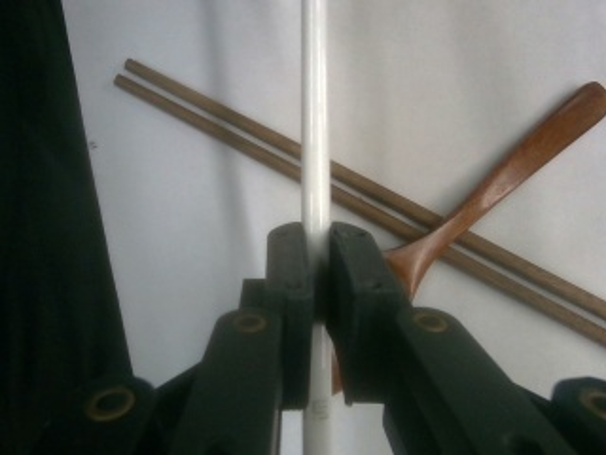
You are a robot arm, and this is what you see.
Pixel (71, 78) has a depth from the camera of 15.1 cm.
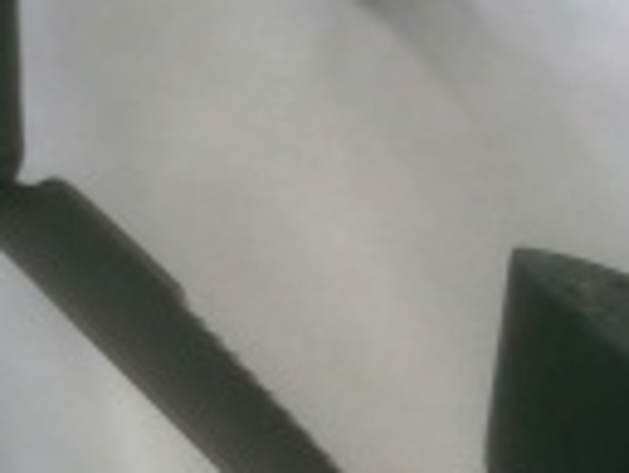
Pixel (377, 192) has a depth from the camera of 22.5 cm.
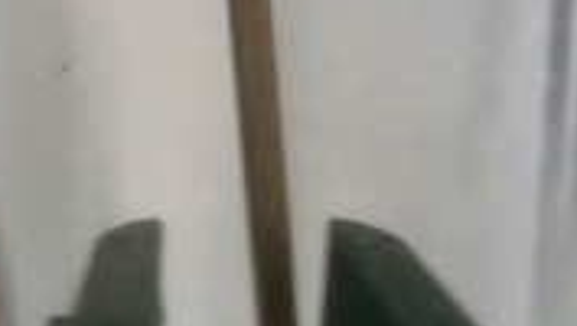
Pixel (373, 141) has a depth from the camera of 19.5 cm.
